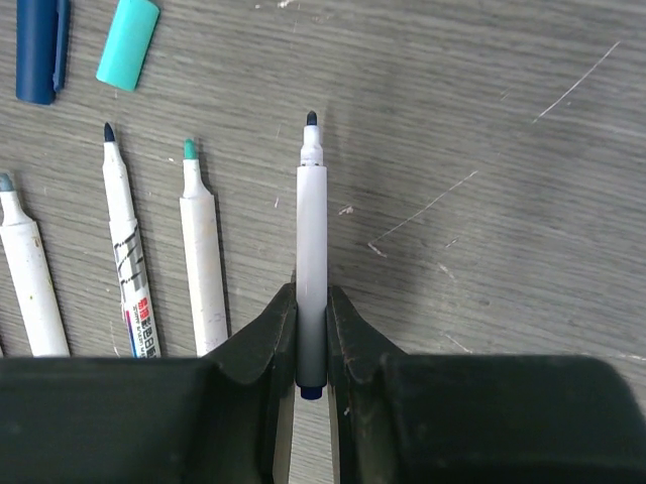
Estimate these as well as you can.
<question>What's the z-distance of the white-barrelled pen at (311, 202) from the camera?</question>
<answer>4.5 inches</answer>
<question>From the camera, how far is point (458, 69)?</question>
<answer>4.9 inches</answer>
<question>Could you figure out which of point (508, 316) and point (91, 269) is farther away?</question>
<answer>point (91, 269)</answer>
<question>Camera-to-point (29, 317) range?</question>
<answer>6.6 inches</answer>
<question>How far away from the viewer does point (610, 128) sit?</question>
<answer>4.8 inches</answer>
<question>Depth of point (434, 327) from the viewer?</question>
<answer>5.9 inches</answer>
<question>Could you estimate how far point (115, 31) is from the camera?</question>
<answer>5.1 inches</answer>
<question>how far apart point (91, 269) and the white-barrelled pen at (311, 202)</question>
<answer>4.4 inches</answer>
